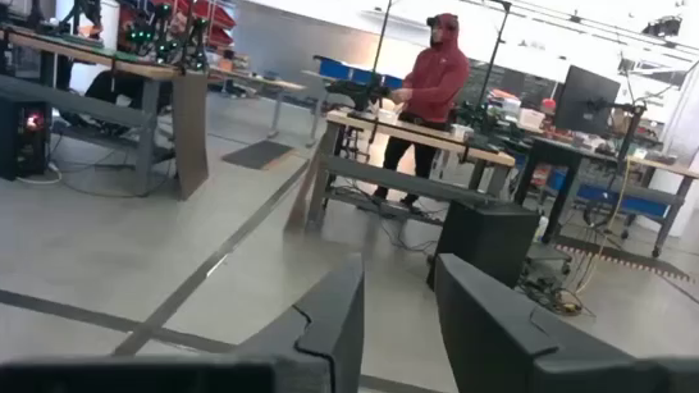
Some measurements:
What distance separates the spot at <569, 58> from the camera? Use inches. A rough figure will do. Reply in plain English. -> Measured from the camera, the spot at <569, 58> is 171 in away.
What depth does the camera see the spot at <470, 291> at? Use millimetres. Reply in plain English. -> The spot at <470, 291> has a depth from the camera of 80 mm.
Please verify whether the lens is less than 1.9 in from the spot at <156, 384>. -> yes
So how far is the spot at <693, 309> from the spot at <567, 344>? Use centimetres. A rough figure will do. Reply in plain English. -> The Euclidean distance from the spot at <693, 309> to the spot at <567, 344> measures 408 cm.
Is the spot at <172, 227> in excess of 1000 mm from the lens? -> yes
